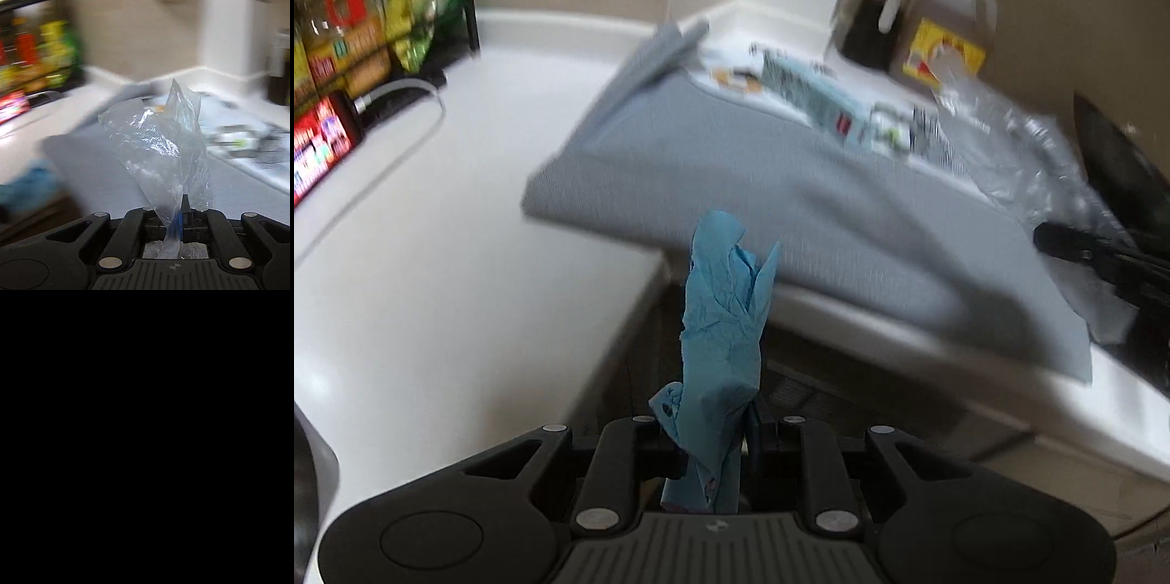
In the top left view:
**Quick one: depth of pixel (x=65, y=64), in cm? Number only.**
64.4

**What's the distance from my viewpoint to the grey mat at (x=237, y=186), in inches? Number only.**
11.3

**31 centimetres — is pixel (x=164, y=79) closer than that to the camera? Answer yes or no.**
No

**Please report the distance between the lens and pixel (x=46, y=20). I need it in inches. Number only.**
27.0

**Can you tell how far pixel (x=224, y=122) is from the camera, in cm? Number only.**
41.9

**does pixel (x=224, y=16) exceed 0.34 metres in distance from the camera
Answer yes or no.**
Yes

